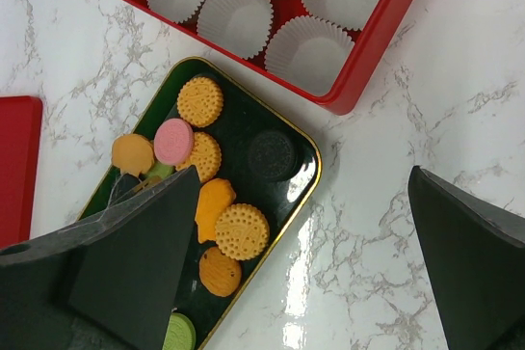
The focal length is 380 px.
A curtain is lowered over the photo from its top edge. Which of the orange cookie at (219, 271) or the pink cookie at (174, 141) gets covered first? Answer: The pink cookie.
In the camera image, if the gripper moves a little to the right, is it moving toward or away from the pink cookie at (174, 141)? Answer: Away from.
